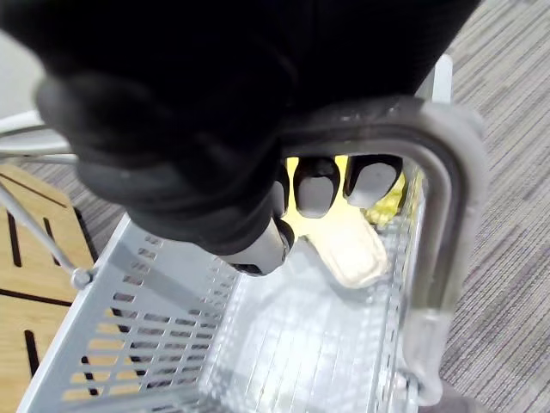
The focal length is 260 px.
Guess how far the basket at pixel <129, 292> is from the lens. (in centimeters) Roughly 25.2 cm.
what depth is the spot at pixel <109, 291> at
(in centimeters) Roughly 23.6 cm.
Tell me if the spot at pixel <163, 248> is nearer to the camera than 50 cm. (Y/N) Y.
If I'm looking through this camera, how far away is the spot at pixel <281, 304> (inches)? Roughly 14.2 in.
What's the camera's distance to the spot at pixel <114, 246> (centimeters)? Roughly 23.5 cm.
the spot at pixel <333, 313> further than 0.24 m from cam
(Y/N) Y.
